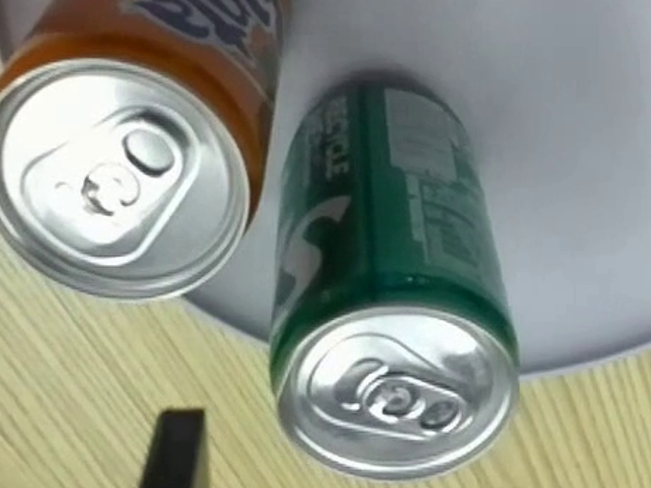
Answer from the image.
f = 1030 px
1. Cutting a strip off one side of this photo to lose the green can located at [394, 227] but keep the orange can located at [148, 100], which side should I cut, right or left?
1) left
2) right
2
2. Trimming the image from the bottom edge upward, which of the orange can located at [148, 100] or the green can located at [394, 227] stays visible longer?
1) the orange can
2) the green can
1
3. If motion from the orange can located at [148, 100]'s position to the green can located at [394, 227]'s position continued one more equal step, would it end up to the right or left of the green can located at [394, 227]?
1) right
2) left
1
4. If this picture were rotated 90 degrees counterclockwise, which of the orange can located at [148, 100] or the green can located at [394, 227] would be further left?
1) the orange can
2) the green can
1
